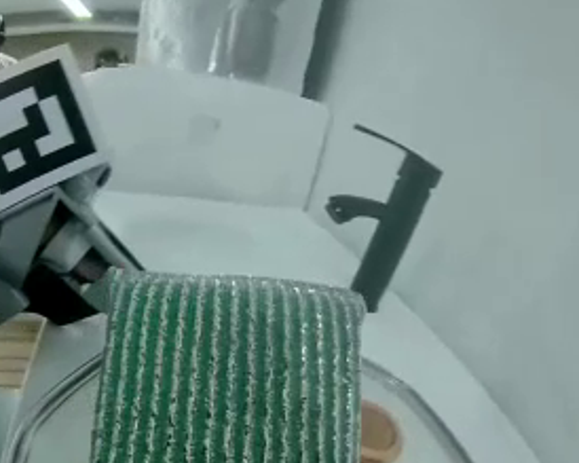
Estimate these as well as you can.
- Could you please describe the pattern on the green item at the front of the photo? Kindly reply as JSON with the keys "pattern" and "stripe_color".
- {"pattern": "stripes", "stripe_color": "silvery white"}
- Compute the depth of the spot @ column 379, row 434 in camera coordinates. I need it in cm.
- around 12.1 cm
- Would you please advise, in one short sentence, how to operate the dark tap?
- Gently move the flat lever on top of the tap, without pulling on its spout.
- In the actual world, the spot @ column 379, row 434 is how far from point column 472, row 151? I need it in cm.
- around 39.8 cm
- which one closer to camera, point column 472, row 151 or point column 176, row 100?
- point column 472, row 151
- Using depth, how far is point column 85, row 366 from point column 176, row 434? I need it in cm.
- around 16.0 cm
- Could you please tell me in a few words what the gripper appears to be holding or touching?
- A green striped scrubbing pad or sponge.
